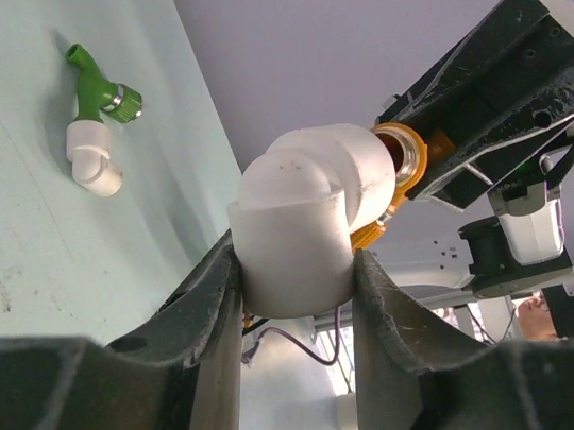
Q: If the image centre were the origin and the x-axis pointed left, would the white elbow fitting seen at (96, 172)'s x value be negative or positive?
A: Positive
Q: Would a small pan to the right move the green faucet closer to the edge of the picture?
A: Yes
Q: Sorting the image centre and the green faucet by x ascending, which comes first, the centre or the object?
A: The object
